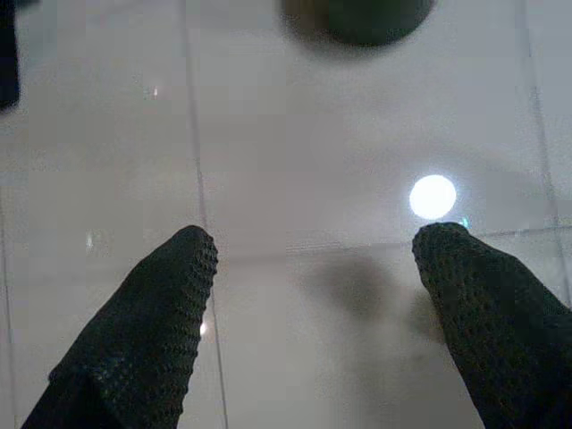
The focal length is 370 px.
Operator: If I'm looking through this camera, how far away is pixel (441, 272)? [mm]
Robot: 88 mm
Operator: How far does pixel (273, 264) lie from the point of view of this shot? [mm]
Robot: 596 mm
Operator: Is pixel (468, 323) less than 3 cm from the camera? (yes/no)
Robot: no
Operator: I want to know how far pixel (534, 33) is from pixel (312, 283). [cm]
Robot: 49.4 cm
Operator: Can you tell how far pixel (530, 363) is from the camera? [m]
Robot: 0.060 m
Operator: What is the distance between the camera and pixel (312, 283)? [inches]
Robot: 22.8 in
